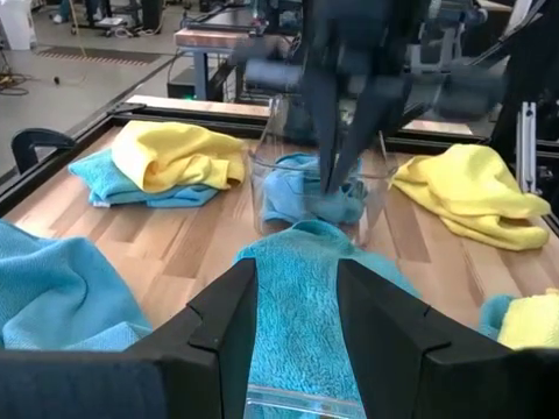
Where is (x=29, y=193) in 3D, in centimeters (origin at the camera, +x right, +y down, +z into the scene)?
(-35.4, -2.2, 51.9)

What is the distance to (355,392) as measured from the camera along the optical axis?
0.762 feet

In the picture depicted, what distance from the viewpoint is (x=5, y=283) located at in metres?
0.281

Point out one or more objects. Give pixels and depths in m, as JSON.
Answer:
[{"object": "cloth", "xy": [338, 205], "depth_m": 0.442}, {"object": "towel", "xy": [298, 291], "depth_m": 0.266}]

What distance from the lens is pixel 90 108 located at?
3.182 m

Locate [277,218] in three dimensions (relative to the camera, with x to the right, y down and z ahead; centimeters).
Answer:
(-0.3, 1.1, 46.4)

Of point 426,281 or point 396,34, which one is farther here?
point 426,281

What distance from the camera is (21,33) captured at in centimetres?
440.7

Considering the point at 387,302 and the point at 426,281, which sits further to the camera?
the point at 426,281

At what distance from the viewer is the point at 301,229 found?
320 millimetres

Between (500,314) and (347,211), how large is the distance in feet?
0.600

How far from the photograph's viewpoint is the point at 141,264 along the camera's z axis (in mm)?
418

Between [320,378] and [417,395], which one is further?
[320,378]

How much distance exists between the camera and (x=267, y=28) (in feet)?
5.413

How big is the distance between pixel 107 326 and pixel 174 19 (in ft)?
19.787

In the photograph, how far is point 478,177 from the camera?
53.8 centimetres

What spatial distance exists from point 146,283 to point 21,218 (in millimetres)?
218

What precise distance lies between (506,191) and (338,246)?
13.07 inches
